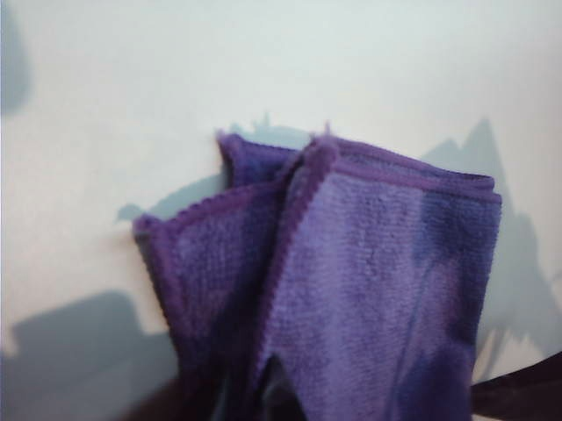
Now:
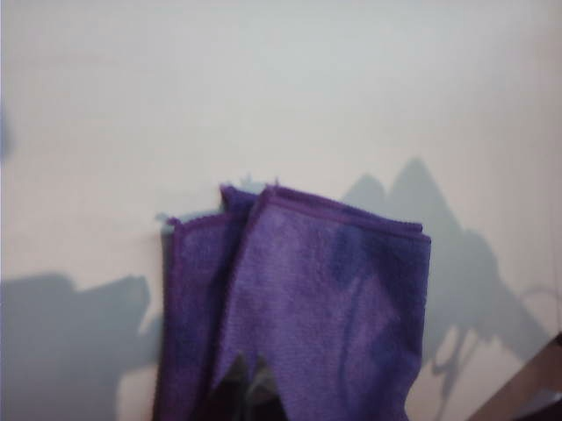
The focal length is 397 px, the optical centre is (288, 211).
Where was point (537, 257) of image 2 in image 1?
out of view
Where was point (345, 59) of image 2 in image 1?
out of view
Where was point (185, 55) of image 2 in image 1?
out of view
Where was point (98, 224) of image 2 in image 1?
[105, 202]
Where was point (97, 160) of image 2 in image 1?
[106, 98]
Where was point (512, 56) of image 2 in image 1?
out of view
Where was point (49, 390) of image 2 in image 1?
out of view
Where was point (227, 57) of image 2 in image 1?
out of view
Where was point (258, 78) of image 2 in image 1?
out of view
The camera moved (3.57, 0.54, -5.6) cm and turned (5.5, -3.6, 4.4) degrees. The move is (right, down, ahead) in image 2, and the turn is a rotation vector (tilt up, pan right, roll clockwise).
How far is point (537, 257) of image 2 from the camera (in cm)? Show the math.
Same point in image 1: out of view, so can't triangulate
Depth: about 41.6 cm
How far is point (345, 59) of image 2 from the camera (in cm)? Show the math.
Same point in image 1: out of view, so can't triangulate
Depth: about 24.3 cm
